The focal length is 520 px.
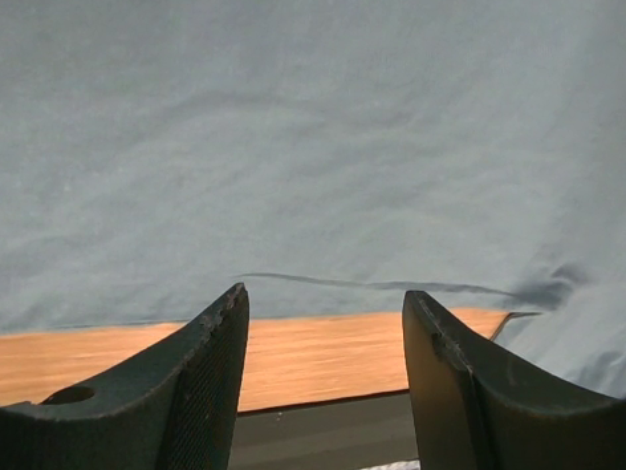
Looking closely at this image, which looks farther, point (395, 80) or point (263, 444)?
point (263, 444)

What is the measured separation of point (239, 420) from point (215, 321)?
0.979 feet

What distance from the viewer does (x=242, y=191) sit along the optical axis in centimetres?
26.6

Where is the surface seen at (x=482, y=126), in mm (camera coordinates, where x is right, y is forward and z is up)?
(94, 283, 60)

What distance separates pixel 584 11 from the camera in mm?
255

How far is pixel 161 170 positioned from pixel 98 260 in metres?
0.06

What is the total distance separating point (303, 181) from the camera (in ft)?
0.90

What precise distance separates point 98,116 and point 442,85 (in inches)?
6.37

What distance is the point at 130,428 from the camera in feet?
0.20

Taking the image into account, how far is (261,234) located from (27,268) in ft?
0.38

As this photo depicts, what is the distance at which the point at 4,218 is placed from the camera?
239mm

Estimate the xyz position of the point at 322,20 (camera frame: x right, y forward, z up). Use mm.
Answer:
(4, 223, 92)

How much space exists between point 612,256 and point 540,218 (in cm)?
10.4

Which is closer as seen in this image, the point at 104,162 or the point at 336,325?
the point at 104,162

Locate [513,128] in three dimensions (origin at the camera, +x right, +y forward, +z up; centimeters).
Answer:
(11.5, 29.0, 6.1)

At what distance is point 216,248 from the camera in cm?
28.5

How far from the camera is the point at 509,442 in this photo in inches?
2.33

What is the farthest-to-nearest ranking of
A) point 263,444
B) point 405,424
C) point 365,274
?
point 405,424, point 263,444, point 365,274

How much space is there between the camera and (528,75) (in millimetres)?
270

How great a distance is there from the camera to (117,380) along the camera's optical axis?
0.08 metres

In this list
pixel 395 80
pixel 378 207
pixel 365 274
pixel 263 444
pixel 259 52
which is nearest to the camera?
pixel 259 52

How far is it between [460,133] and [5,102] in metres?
0.21

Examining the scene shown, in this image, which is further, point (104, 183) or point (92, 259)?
point (92, 259)
